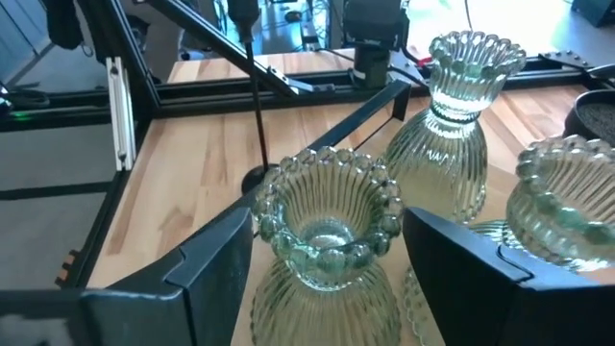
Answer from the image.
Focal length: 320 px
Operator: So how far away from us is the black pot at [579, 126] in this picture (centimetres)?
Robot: 32.1 cm
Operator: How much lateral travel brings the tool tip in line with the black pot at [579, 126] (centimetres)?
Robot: right by 27.1 cm
